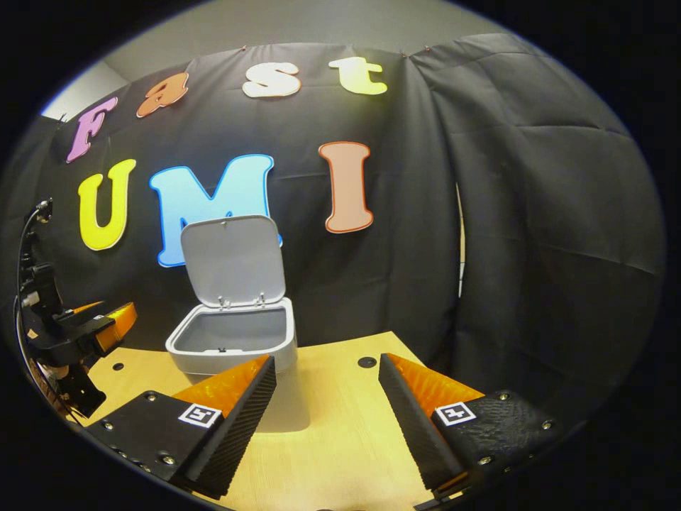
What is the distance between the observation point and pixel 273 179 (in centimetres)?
53.2

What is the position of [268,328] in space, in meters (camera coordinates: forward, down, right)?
(0.434, 0.175, -0.150)

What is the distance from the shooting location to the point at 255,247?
1.235ft

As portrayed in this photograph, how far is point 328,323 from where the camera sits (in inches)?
26.89

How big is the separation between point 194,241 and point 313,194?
1.100ft

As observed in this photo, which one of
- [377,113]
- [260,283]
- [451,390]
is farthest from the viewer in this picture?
[377,113]

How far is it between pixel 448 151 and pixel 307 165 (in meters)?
0.442

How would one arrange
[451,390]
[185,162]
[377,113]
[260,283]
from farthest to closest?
[377,113] → [185,162] → [260,283] → [451,390]

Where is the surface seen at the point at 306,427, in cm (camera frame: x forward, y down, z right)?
(33.1, 40.1, -6.3)

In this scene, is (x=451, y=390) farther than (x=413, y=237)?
No

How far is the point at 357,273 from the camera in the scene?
67.4 centimetres

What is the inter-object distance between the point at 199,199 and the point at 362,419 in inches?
27.19

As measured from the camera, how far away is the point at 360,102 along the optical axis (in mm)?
565

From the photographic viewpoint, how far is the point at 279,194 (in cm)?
54.4

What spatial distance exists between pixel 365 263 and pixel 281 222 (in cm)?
28.1

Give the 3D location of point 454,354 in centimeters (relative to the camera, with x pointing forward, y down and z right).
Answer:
(63.0, 37.5, 39.4)

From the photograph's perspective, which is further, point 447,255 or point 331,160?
point 447,255

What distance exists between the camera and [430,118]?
577 mm

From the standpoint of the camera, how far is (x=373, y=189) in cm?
62.6

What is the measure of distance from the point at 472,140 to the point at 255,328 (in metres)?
0.788

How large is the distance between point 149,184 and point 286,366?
2.026ft

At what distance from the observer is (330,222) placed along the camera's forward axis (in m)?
0.604

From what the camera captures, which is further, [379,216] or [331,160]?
[379,216]
